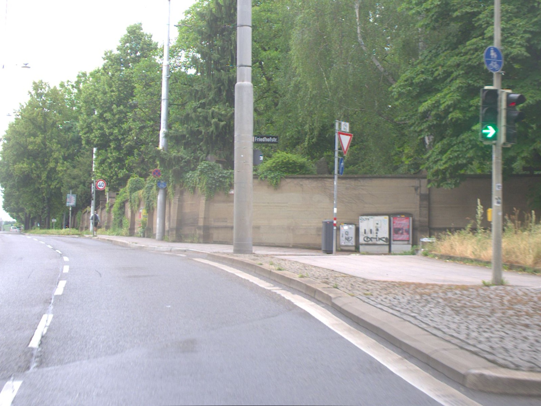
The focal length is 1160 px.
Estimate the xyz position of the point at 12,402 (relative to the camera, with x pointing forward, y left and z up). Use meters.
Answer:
(8.06, 1.80, -1.38)

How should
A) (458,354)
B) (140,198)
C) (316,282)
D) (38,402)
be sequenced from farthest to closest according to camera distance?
(140,198) > (316,282) > (458,354) > (38,402)

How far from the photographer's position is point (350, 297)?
1394 centimetres

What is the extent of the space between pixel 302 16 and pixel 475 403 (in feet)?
130

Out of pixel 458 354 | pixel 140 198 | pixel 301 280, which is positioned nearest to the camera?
pixel 458 354

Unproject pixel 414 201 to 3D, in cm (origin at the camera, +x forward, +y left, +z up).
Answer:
(4464, -553, 5)

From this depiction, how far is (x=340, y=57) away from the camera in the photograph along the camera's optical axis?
151 feet

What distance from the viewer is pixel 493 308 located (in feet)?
41.1

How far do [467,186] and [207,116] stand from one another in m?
11.6

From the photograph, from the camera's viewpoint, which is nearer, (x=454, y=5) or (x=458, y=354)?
(x=458, y=354)

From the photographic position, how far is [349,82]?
43385 millimetres

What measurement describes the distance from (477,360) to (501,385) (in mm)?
1005

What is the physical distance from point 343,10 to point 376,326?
32465mm

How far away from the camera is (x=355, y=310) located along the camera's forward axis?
1316 cm

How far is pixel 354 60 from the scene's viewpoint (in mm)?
43234

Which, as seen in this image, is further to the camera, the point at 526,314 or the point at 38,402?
the point at 526,314

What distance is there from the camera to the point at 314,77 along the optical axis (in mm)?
44694

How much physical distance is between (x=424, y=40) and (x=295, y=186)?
763 cm

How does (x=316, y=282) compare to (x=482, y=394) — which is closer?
(x=482, y=394)

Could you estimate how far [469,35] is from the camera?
40549 mm

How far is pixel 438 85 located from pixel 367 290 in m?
27.1

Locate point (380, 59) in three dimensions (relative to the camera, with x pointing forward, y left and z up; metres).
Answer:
(44.13, -4.18, 5.42)

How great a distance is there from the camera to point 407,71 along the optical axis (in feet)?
149
